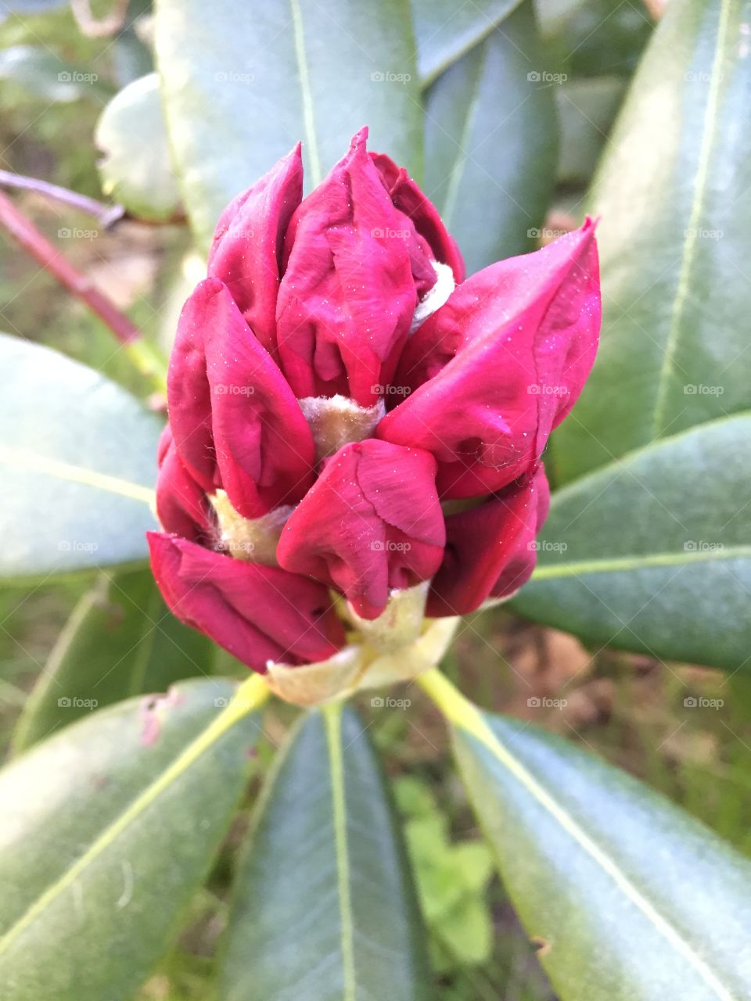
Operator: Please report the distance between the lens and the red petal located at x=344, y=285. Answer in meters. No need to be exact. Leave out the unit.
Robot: 0.13
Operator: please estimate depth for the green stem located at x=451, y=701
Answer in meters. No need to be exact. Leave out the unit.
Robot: 0.19
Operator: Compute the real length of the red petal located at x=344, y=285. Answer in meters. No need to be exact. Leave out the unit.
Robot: 0.03
